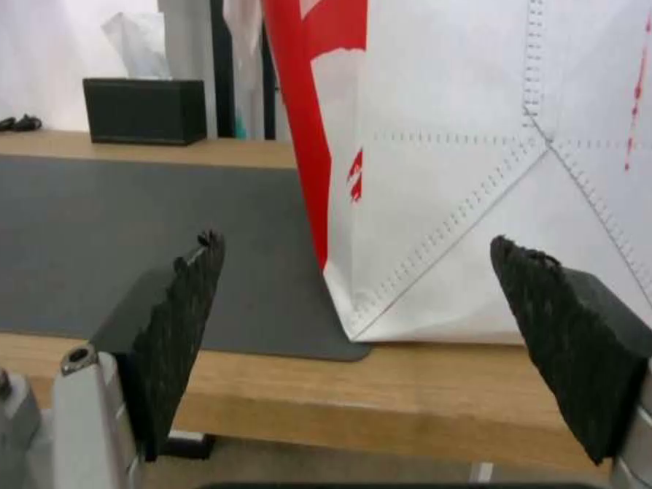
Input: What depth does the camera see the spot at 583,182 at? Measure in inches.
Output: 7.5 in
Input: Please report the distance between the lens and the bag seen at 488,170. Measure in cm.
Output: 19.4 cm
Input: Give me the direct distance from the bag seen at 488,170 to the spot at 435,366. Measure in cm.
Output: 9.3 cm
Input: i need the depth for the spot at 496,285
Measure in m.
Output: 0.208 m
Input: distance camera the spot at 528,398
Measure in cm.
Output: 20.0 cm
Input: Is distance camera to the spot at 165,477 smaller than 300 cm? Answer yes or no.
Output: Yes
